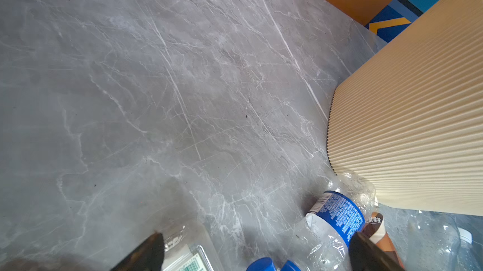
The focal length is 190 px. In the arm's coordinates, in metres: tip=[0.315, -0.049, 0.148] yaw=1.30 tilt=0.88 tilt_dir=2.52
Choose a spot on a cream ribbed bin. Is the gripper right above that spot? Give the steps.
Cream ribbed bin: at (431, 128)
Going straight down, the gripper lands at: (208, 225)
Error right in the image: about 0.178 m
Error up in the image: about 0.081 m
Image right, in the arm's axes = (cos(yaw), sin(yaw)) = (cos(1.30), sin(1.30)) = (0.267, 0.964)
Image up, in the arm's axes = (-sin(yaw), cos(yaw)) = (-0.964, 0.267)
Move = error right * image right + error up * image up = 0.178 * (0.267, 0.964) + 0.081 * (-0.964, 0.267) = (-0.031, 0.193) m
New position = tip + move = (0.315, -0.049) + (-0.031, 0.193) = (0.284, 0.144) m
Distance to move = sqrt((-0.031)^2 + 0.193^2) = 0.195 m
Lined up (within 0.02 m)? 0.195 >= 0.02, so no
